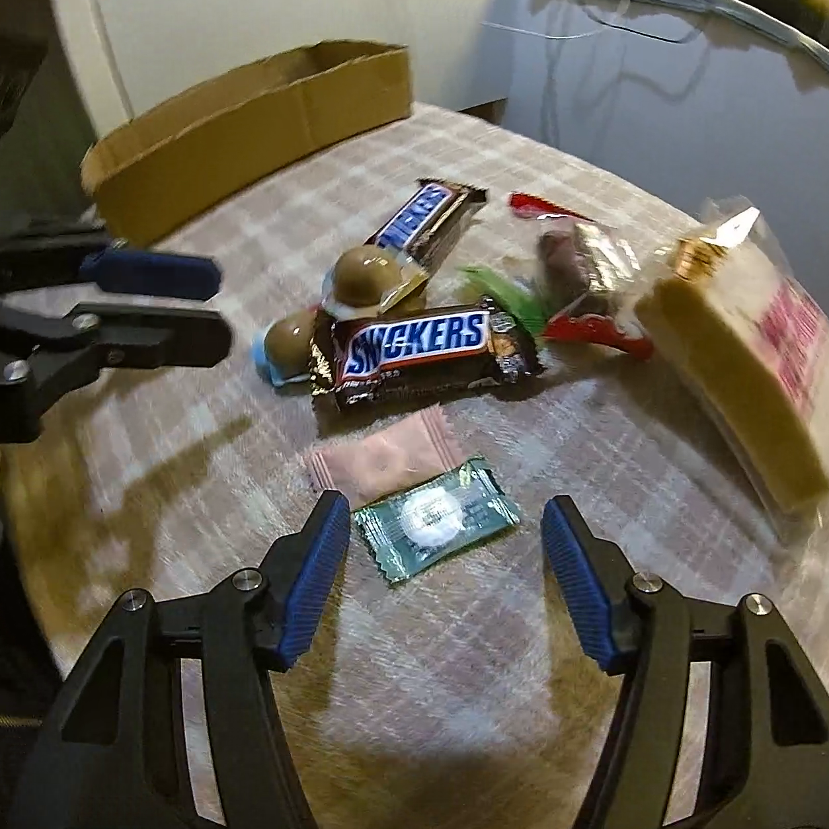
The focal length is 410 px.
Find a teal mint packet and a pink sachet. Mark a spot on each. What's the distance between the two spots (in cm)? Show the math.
Teal mint packet: at (435, 517), depth ≈ 12.0 cm
Pink sachet: at (384, 461), depth ≈ 13.0 cm
Difference in the image plane ≈ 2.3 cm
Depth difference = 13.0 − 12.0 = 1.0 cm
Distance = √(difference in the image plane² + depth difference²) = √(2.3² + 1.0²) = 2.5 cm
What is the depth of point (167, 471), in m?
0.128
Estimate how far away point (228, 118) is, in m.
0.179
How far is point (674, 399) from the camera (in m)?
0.143
